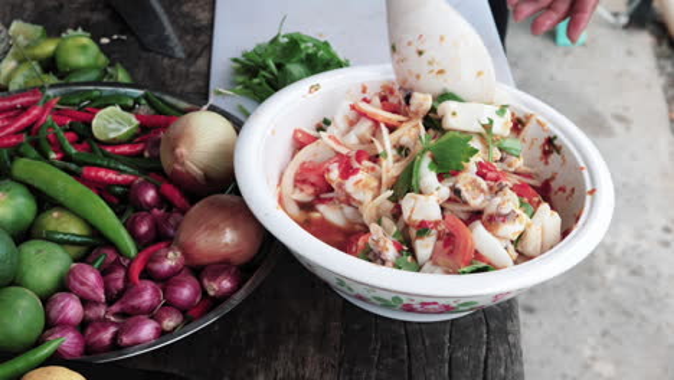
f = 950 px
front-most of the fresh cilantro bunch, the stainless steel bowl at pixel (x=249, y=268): the stainless steel bowl
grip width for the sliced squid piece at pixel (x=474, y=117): 2.1 centimeters
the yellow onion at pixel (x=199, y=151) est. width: 7.1 centimeters
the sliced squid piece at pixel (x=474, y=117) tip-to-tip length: 5.7 centimeters
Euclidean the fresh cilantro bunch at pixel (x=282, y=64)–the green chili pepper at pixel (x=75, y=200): 29.5 centimeters
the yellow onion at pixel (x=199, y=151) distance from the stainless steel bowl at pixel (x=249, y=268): 10.9 centimeters
